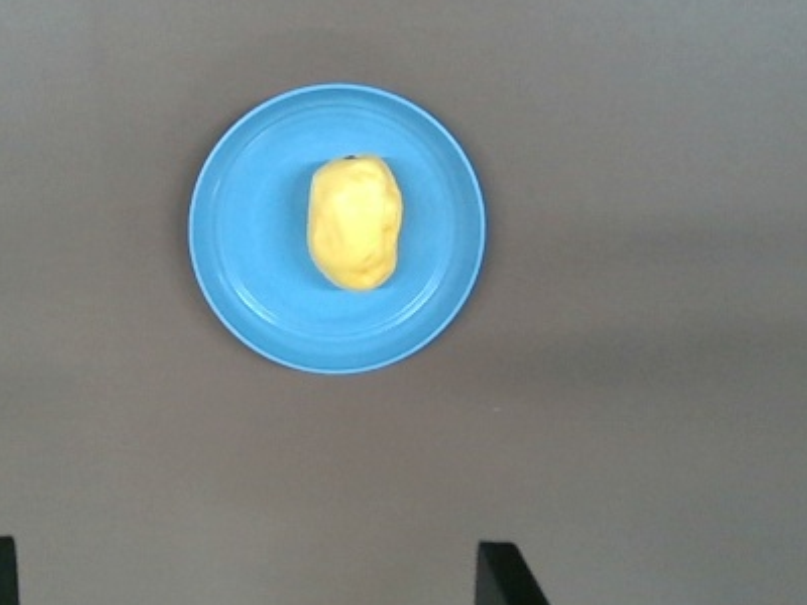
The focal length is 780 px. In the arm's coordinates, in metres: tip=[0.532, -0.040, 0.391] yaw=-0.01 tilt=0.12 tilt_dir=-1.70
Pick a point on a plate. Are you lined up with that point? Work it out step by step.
Plate: pixel (251, 224)
Where the gripper would land: (292, 232)
Gap right in the image ≈ -0.028 m
Gap up in the image ≈ 0.006 m
Image right, in the arm's axes = (cos(yaw), sin(yaw)) = (cos(-0.01), sin(-0.01)) = (1.000, -0.010)
Image up, in the arm's axes = (-sin(yaw), cos(yaw)) = (0.010, 1.000)
Move = gap right · image right + gap up · image up = -0.028 · (1.000, -0.010) + 0.006 · (0.010, 1.000) = (-0.028, 0.006) m
Goal = tip + move = (0.532, -0.040) + (-0.028, 0.006) = (0.504, -0.034) m
Length of the move = √((-0.028)² + 0.006²) = 0.029 m
Lined up (within 0.02 m)? 0.029 ≥ 0.02, so no
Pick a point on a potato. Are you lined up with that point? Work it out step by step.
Potato: pixel (354, 224)
Where the gripper would land: (292, 232)
Gap right in the image ≈ 0.040 m
Gap up in the image ≈ 0.013 m
Image right, in the arm's axes = (cos(yaw), sin(yaw)) = (cos(-0.01), sin(-0.01)) = (1.000, -0.010)
Image up, in the arm's axes = (-sin(yaw), cos(yaw)) = (0.010, 1.000)
Move = gap right · image right + gap up · image up = 0.040 · (1.000, -0.010) + 0.013 · (0.010, 1.000) = (0.040, 0.013) m
Goal = tip + move = (0.532, -0.040) + (0.040, 0.013) = (0.572, -0.027) m
Length of the move = √(0.040² + 0.013²) = 0.042 m
Lined up (within 0.02 m)? 0.042 ≥ 0.02, so no
